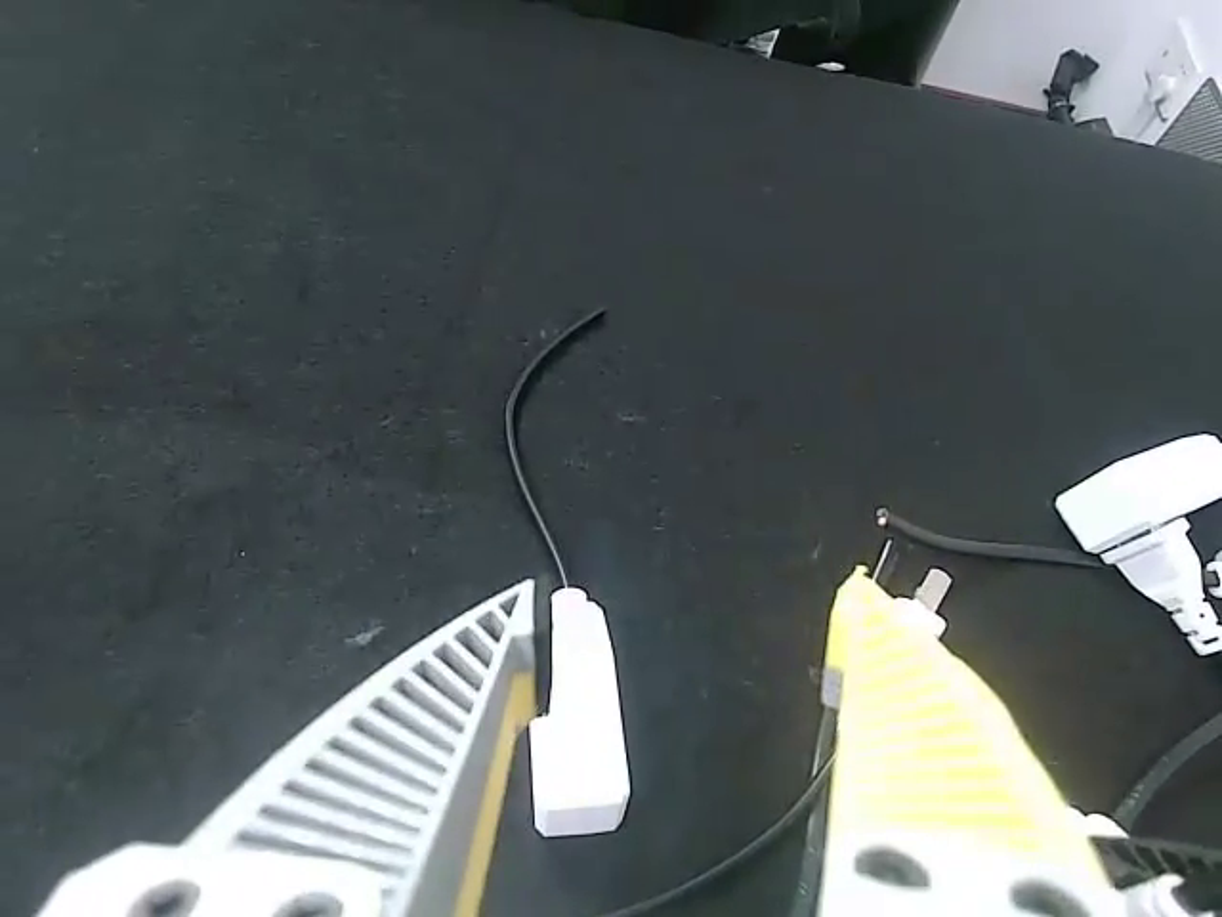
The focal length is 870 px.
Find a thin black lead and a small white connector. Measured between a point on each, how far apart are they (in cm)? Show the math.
Thin black lead: at (512, 430), depth ≈ 26.1 cm
Small white connector: at (579, 717), depth ≈ 19.2 cm
Difference across the image ≈ 6.8 cm
Depth difference = 26.1 − 19.2 = 6.9 cm
Straight-line distance = √(difference across the image² + depth difference²) = √(6.8² + 6.9²) = 9.7 cm
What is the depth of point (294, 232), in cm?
29.8
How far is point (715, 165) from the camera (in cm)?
35.1
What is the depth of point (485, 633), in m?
0.12
